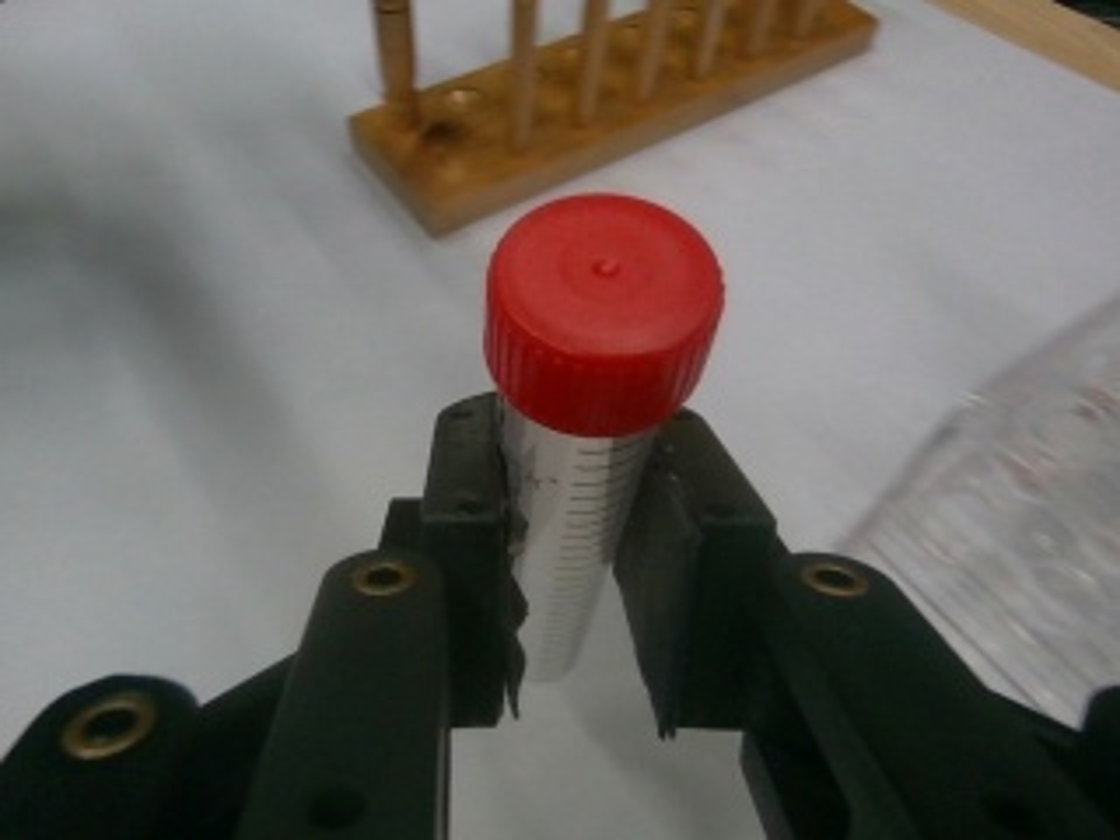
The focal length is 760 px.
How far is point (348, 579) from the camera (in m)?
0.072
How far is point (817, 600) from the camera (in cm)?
6.8
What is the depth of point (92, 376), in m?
0.247
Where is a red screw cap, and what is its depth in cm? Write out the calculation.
Location: (607, 271)
Edge pixels: (605, 197), (605, 435)
Span in the image = 435 - 197 = 238 px
Real span ~ 2.2 cm
Distance = focal length * real span / span in the image = 760 * 2.2 / 238 = 7.0 cm
